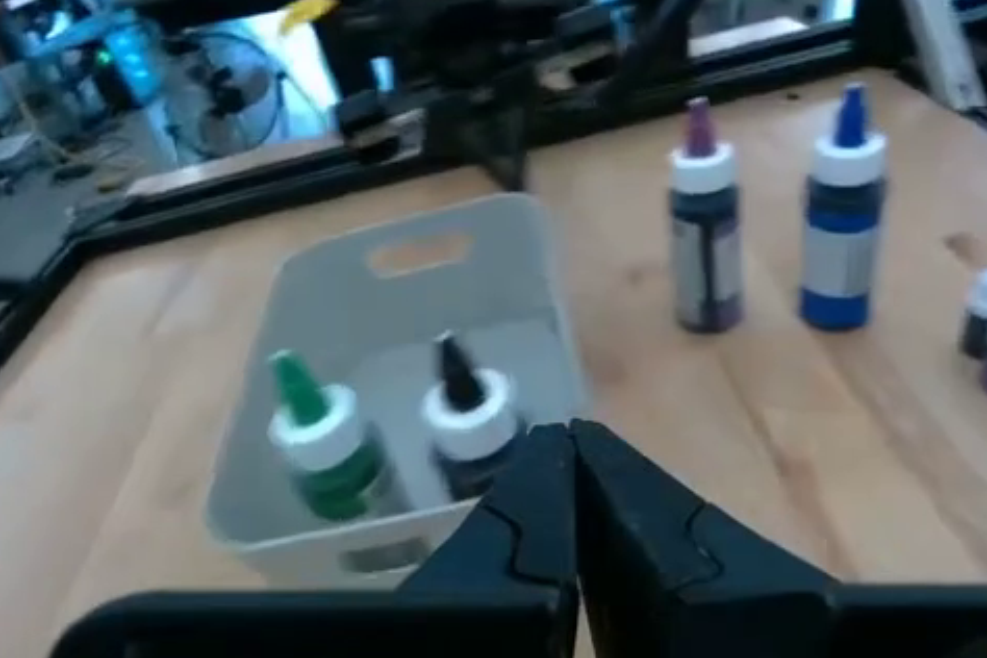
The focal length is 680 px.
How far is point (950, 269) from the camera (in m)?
0.350
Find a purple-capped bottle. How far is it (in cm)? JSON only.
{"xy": [702, 242], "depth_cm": 32.1}
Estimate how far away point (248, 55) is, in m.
3.109
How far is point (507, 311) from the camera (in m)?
0.387
